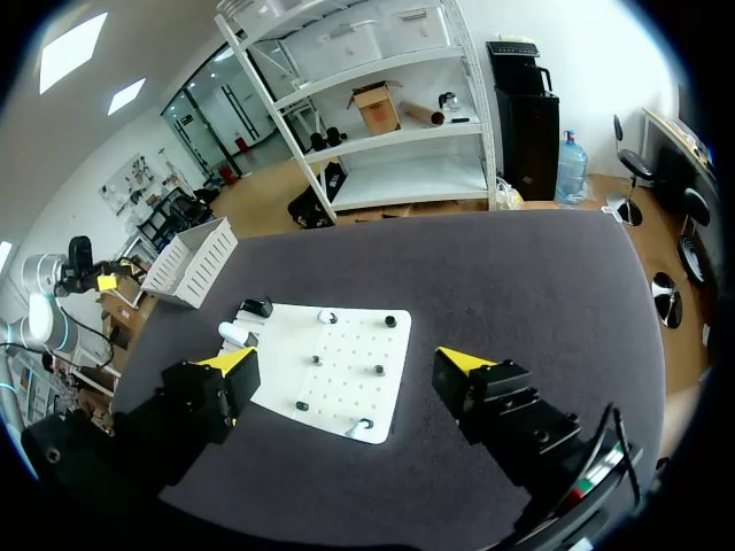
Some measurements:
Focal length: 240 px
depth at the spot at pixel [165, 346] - 43.4 cm
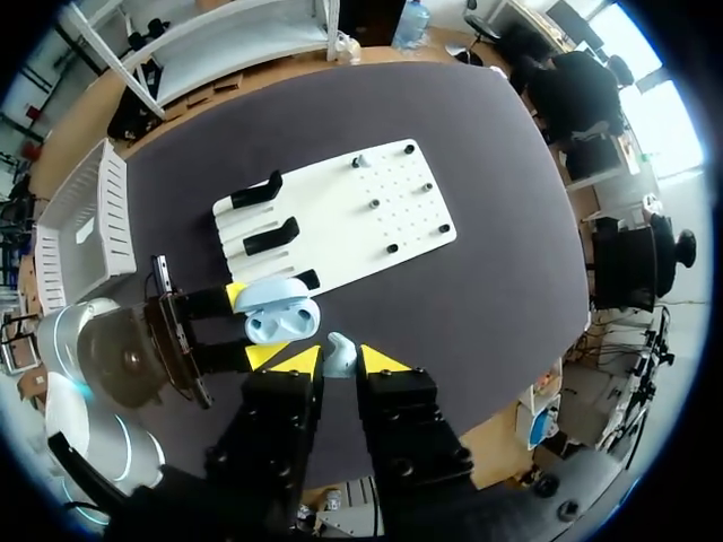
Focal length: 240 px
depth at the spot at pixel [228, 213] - 27.7 cm
